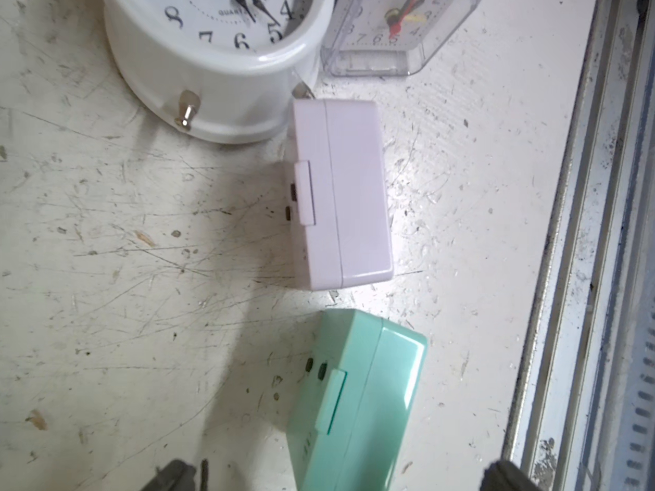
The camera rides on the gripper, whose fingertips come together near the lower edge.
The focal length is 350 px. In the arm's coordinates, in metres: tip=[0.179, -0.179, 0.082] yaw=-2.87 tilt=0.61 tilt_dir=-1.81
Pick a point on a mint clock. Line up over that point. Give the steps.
Mint clock: at (357, 402)
Going straight down, the gripper lands at: (322, 450)
Error right in the picture ~ 0.012 m
Error up in the picture ~ 0.013 m
Picture right, in the arm's axes = (cos(yaw), sin(yaw)) = (cos(-2.87), sin(-2.87)) = (-0.963, -0.268)
Picture up, in the arm's axes = (-sin(yaw), cos(yaw)) = (0.268, -0.963)
Move = error right * picture right + error up * picture up = 0.012 * (-0.963, -0.268) + 0.013 * (0.268, -0.963) = (-0.008, -0.016) m
Target = tip + move = (0.179, -0.179) + (-0.008, -0.016) = (0.171, -0.195) m
Length of the move = sqrt((-0.008)**2 + (-0.016)**2) = 0.018 m
Already lined up (within 0.02 m)? 0.018 < 0.02, so yes
